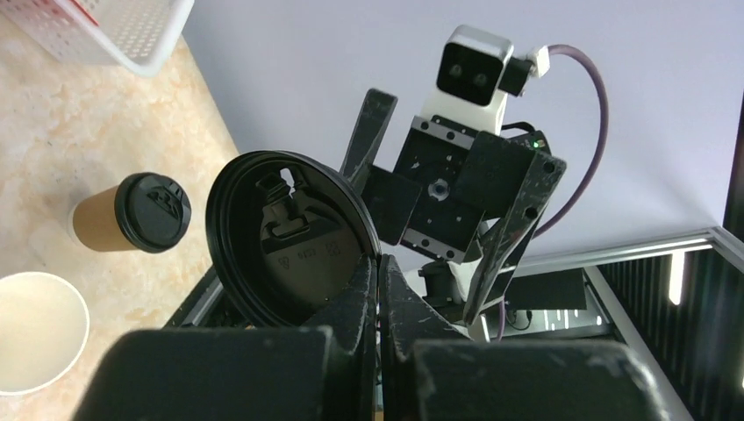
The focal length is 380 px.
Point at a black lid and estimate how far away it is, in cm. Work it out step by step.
Pixel: (151, 203)
Endpoints: (153, 173), (153, 253)
Size in pixels = 253 − 173 = 80 px
Real size ≈ 8.7 cm
Depth = focal length × real size ÷ size in pixels = 380 × 8.7 ÷ 80 = 41.3 cm
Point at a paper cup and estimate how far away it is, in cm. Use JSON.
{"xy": [45, 319], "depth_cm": 32.1}
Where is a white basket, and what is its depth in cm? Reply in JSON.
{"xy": [132, 39], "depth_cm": 46.7}
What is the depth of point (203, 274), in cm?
60.4
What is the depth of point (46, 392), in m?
0.362
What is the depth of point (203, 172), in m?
0.653
